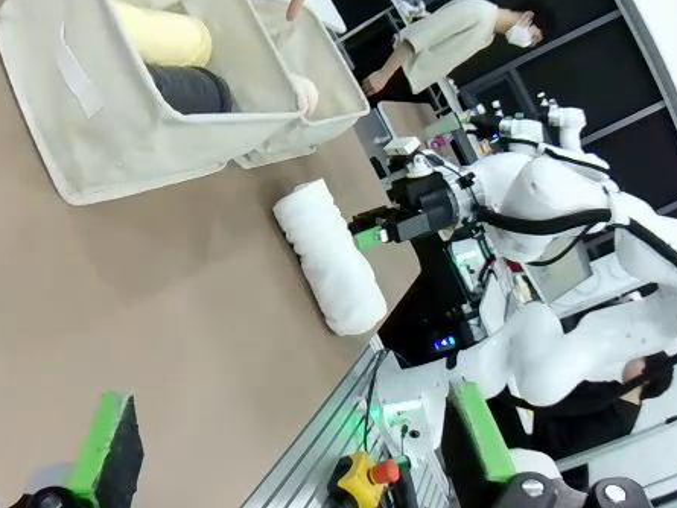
Q1. Is it the case that the spot at pixel (668, 148) is closer to the camera than the dark grey towel roll at (193, 88)? (Y/N)
A1. N

Q2. which of the spot at pixel (311, 84) and the spot at pixel (384, 419) does the camera see from farther away
A2. the spot at pixel (384, 419)

Q3. What's the z-distance of the spot at pixel (333, 438) from the camera?
A3. 923mm

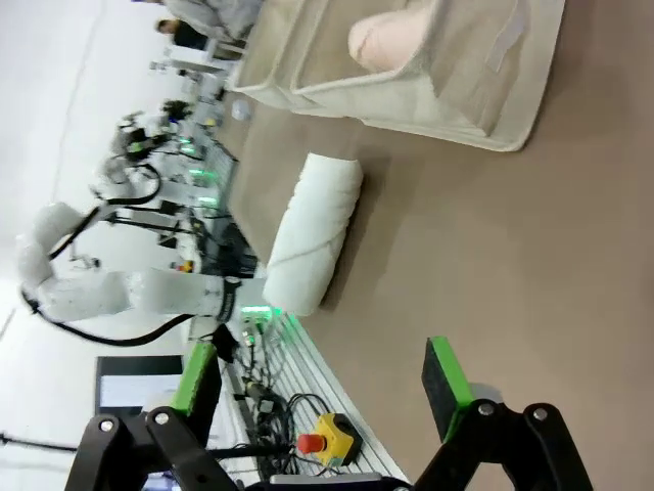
Q4. Is it the case that the spot at pixel (49, 90) is closer to the camera than the pale pink towel at (393, 39)? (Y/N)
A4. N

Q5. which of the spot at pixel (61, 373) and the spot at pixel (627, 414) does the camera see from farther away
A5. the spot at pixel (61, 373)

Q6. What's the z-distance of the spot at pixel (637, 178) from the camera?
A6. 186mm

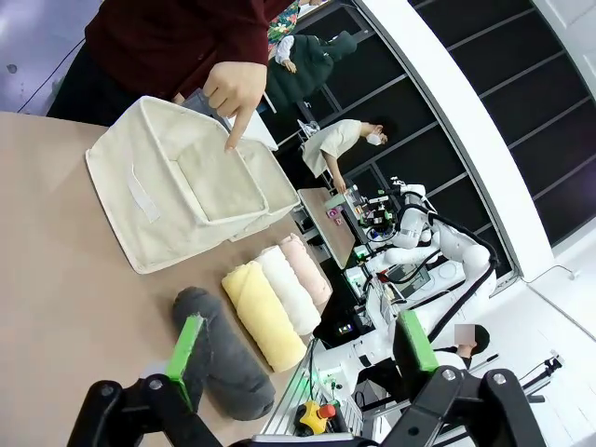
Q7. Is it the case that the spot at pixel (562, 55) is closer to the camera than the grey towel at (224, 358)? (Y/N)
A7. N

Q8. which of the spot at pixel (225, 385) and the spot at pixel (389, 169) does the camera see from farther away
A8. the spot at pixel (389, 169)

Q9. What's the z-distance of the spot at pixel (464, 387) from the camera?
A9. 89mm

